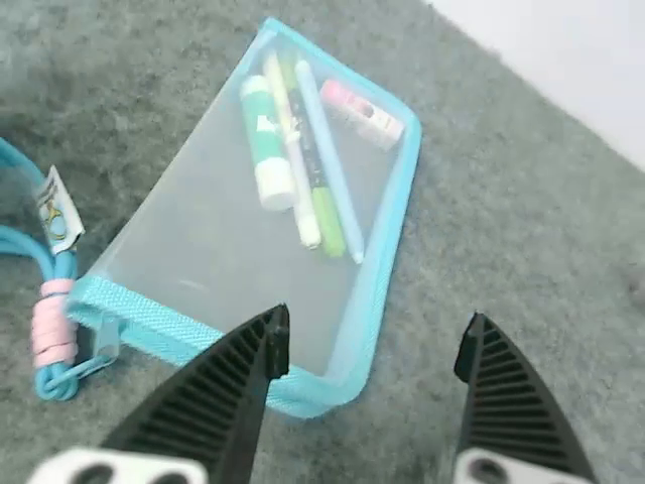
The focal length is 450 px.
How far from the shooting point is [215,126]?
259 millimetres

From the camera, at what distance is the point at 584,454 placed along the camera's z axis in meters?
0.08

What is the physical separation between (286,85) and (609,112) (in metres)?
0.32

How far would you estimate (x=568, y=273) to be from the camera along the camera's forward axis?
1.037 ft

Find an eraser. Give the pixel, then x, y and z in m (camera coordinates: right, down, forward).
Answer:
(379, 124), at (0.033, -0.081, 0.314)

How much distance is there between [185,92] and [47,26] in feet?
0.27

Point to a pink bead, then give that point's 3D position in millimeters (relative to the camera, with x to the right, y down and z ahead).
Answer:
(54, 338), at (-108, 37, 178)

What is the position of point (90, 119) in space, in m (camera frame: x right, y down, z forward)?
(-0.125, -0.063, 0.235)

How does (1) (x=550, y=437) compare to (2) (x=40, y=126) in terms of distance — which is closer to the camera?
(1) (x=550, y=437)

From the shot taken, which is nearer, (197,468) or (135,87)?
(197,468)

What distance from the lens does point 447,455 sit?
0.22 meters

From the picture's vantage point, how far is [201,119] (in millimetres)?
260

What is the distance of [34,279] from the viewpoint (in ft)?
0.63

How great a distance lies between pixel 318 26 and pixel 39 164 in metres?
0.22

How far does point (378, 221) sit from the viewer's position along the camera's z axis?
0.902ft

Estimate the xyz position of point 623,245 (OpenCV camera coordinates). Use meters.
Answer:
(0.225, 0.002, 0.352)

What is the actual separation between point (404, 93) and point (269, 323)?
10.58 inches

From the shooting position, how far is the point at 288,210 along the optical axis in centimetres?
25.4

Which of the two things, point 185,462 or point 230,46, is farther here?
point 230,46
